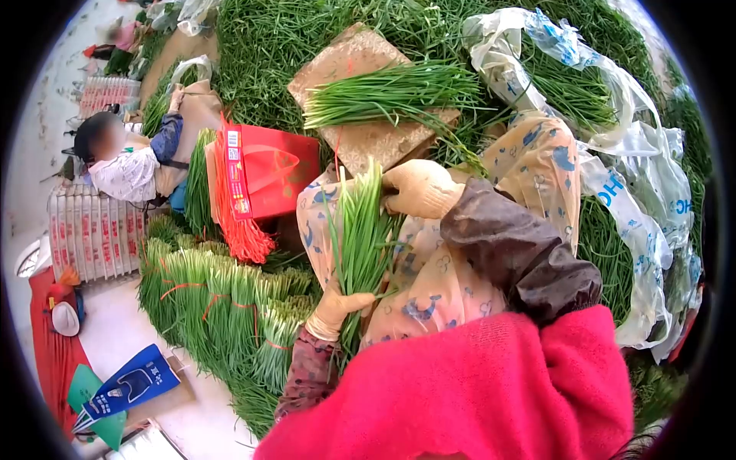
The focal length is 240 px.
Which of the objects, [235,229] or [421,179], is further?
[235,229]

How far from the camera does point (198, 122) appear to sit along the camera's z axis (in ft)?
2.80

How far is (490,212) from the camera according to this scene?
0.811ft

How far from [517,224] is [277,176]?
657 mm

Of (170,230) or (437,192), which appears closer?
(437,192)

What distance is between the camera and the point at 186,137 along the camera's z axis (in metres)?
0.81

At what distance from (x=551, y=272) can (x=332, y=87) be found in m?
0.63

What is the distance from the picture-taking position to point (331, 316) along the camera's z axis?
350 mm

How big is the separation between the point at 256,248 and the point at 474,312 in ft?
1.81

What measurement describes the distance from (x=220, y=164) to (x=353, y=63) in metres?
0.48

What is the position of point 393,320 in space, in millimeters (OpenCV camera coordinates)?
(44, 118, 299)

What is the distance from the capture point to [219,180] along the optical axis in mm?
590

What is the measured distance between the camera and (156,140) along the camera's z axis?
678 millimetres

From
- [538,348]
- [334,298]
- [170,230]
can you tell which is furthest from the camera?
[170,230]

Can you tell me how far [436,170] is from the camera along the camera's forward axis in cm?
30.8

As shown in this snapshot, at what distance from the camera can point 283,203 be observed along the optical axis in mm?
708

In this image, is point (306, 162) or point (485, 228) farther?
point (306, 162)

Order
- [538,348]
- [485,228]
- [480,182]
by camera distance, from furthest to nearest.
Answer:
[480,182] > [485,228] > [538,348]

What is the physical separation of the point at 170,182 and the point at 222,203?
1.990ft

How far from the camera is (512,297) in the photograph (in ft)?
0.80

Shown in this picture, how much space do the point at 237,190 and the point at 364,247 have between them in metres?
0.42

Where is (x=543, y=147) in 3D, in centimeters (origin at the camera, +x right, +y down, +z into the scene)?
(29.4, -13.7, 27.5)

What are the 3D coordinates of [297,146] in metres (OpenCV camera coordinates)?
(-0.234, -0.316, 0.799)
